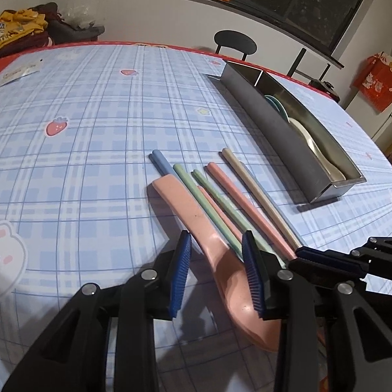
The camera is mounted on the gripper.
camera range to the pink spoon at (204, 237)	0.13 m
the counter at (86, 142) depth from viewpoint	0.16 m
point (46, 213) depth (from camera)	0.11 m
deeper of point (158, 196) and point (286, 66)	point (286, 66)
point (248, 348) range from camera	0.10 m
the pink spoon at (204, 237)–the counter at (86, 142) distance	0.13 m
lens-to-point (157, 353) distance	0.09 m
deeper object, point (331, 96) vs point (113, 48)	point (331, 96)
